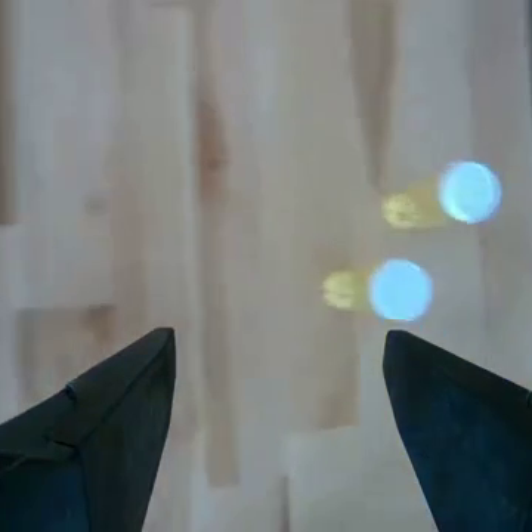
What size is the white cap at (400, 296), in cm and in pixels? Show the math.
Physical span ~ 2.6 cm
Opposite edges: (400, 260), (400, 319)
Span in pixels = 319 - 260 = 59 px
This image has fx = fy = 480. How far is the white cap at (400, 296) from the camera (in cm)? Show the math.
Distance from the camera = focal length * physical span / span in pixels = 480 * 2.6 / 59 = 21.2 cm
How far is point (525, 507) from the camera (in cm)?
6.3
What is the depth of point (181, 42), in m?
0.250
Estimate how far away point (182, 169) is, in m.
0.249
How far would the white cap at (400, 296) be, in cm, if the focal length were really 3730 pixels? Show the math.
Distance from the camera = focal length * physical span / span in pixels = 3730 * 2.6 / 59 = 164.4 cm
